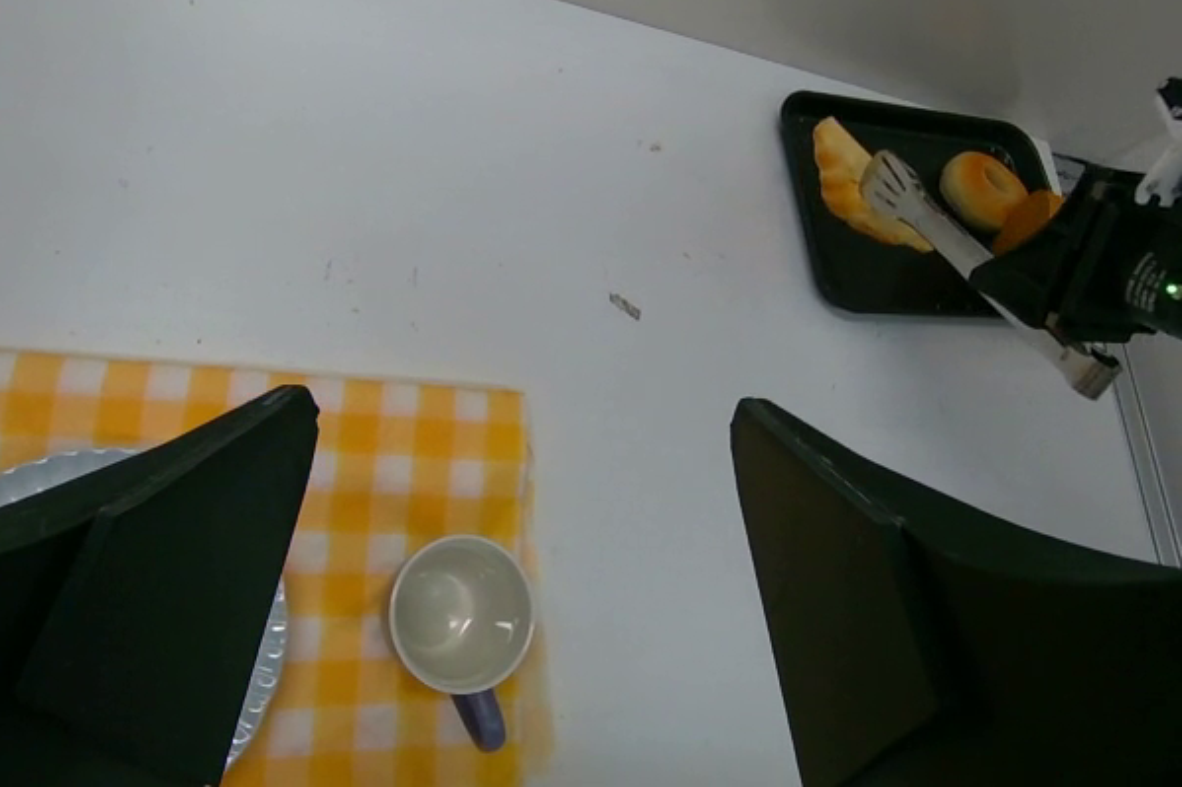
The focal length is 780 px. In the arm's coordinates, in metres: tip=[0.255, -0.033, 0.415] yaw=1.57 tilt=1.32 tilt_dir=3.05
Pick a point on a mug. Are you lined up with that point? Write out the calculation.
Mug: pixel (460, 604)
Going straight down, the gripper lands at: (338, 586)
Offset right in the image ≈ 0.075 m
Offset up in the image ≈ -0.010 m
Image right, in the arm's axes = (cos(yaw), sin(yaw)) = (cos(1.57), sin(1.57)) = (0.001, 1.000)
Image up, in the arm's axes = (-sin(yaw), cos(yaw)) = (-1.000, 0.001)
Move = offset right × image right + offset up × image up = 0.075 × (0.001, 1.000) + (-0.010) × (-1.000, 0.001) = (0.010, 0.075) m
New position = tip + move = (0.255, -0.033) + (0.010, 0.075) = (0.265, 0.042) m
Distance to move = √(0.010² + 0.075²) = 0.076 m
Lined up (within 0.02 m)? 0.076 ≥ 0.02, so no
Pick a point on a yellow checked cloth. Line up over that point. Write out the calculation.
Yellow checked cloth: pixel (421, 462)
Going straight down, the gripper lands at: (338, 586)
Offset right in the image ≈ 0.044 m
Offset up in the image ≈ 0.080 m
Image right, in the arm's axes = (cos(yaw), sin(yaw)) = (cos(1.57), sin(1.57)) = (0.001, 1.000)
Image up, in the arm's axes = (-sin(yaw), cos(yaw)) = (-1.000, 0.001)
Move = offset right × image right + offset up × image up = 0.044 × (0.001, 1.000) + 0.080 × (-1.000, 0.001) = (-0.080, 0.044) m
New position = tip + move = (0.255, -0.033) + (-0.080, 0.044) = (0.175, 0.011) m
Distance to move = √((-0.080)² + 0.044²) = 0.091 m
Lined up already (within 0.02 m)? 0.091 ≥ 0.02, so no
